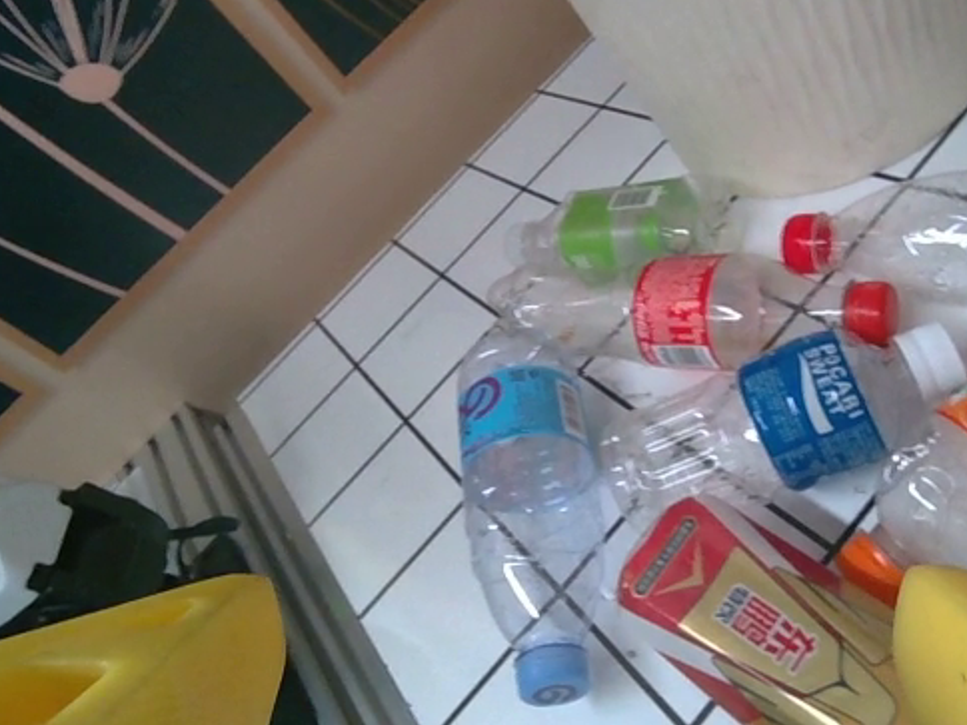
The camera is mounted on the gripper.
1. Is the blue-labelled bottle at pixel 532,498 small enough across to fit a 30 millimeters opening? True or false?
False
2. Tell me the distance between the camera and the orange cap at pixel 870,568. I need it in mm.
300 millimeters
